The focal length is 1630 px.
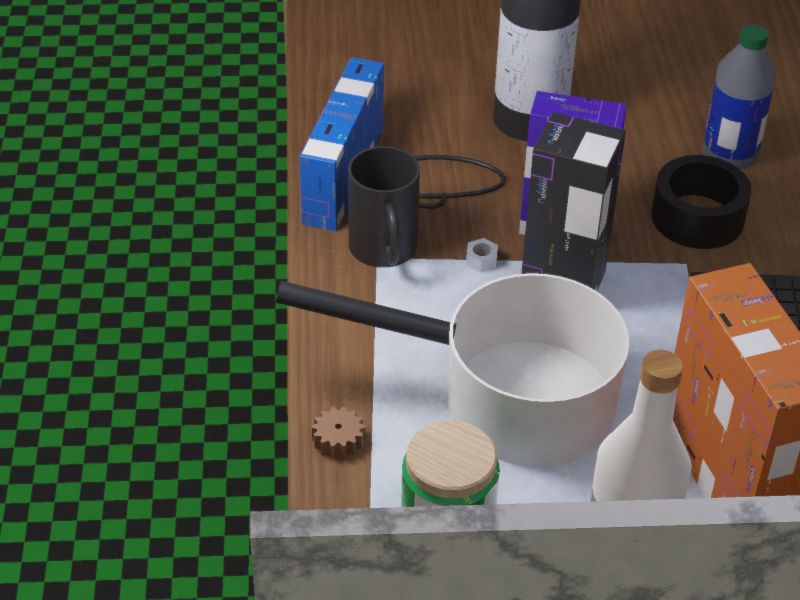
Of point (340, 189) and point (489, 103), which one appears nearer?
point (340, 189)

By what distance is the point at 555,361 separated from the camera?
1.643m

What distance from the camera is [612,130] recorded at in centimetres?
160.7

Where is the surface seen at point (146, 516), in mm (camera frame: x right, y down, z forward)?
(-408, 348, 2620)

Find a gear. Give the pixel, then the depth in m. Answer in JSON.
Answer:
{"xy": [338, 433], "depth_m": 1.550}

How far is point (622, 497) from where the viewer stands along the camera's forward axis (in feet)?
4.246

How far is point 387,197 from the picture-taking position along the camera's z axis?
5.497 feet

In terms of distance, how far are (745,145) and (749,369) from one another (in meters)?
0.535

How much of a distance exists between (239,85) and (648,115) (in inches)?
64.86

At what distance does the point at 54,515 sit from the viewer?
2.618m

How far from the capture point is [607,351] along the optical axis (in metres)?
1.604

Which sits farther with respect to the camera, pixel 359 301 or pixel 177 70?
pixel 177 70

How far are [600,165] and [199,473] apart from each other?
1.302 metres

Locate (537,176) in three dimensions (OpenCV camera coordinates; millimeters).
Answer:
(135, -122, 1605)

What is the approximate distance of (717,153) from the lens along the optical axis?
186.5 centimetres

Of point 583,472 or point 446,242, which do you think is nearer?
point 583,472

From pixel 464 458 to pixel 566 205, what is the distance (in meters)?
0.325

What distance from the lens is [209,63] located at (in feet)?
11.478
